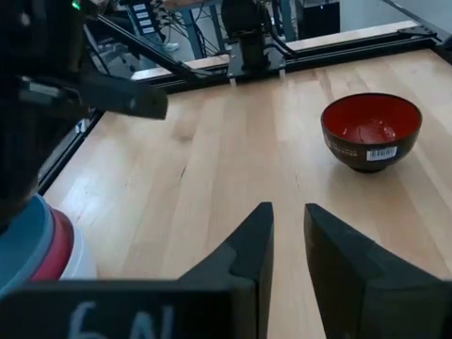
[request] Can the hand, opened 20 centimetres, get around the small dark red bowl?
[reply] yes
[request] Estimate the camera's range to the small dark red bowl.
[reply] Roughly 40.4 centimetres.
